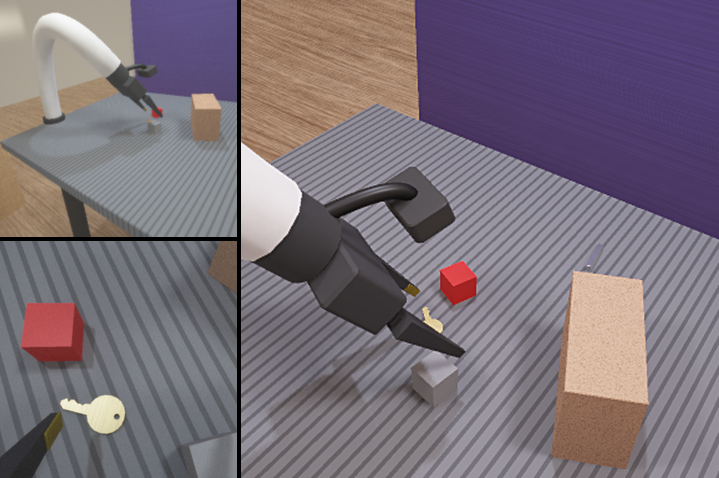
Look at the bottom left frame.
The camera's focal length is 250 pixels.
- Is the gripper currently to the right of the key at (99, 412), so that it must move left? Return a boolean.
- true
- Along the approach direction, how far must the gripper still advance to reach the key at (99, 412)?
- around 3.5 cm
